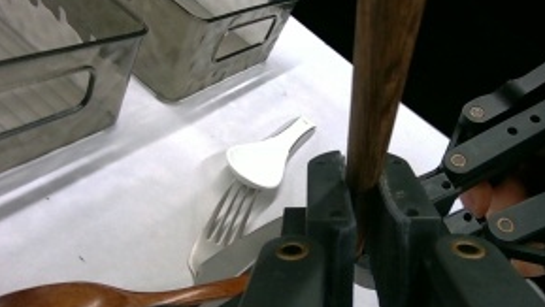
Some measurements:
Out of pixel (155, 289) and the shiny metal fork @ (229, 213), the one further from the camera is the shiny metal fork @ (229, 213).
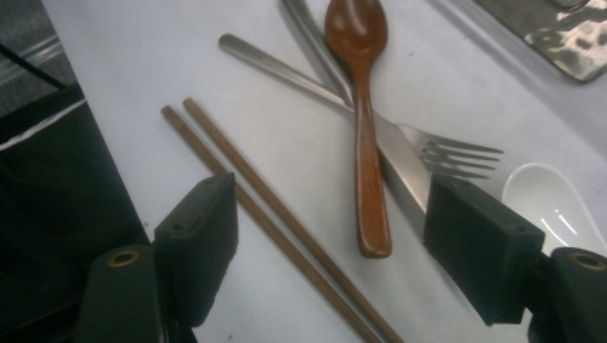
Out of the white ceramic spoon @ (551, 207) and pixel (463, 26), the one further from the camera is pixel (463, 26).
